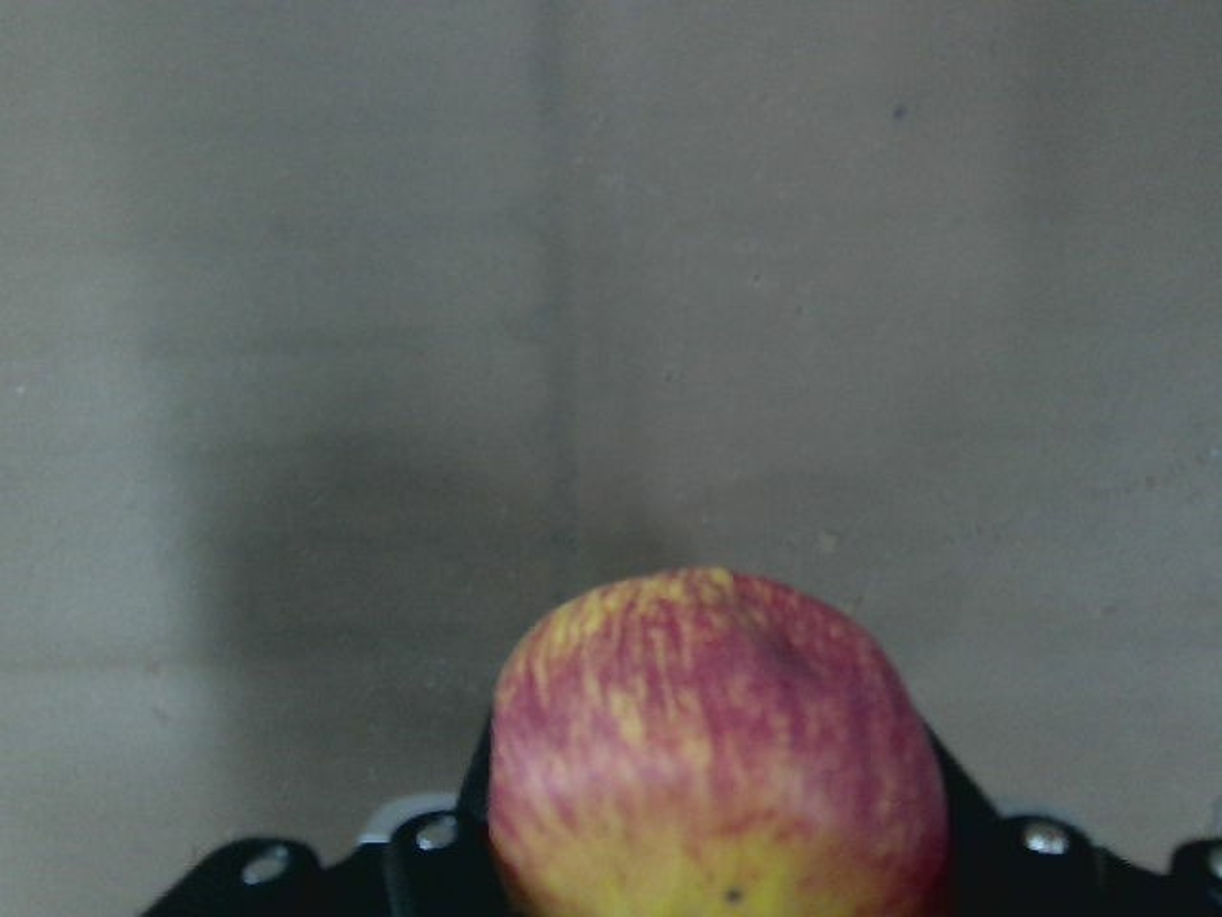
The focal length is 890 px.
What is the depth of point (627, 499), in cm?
17.3
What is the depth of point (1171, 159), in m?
0.16
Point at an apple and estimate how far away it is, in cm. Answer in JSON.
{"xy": [711, 746], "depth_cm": 10.7}
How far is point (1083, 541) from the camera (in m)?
0.17
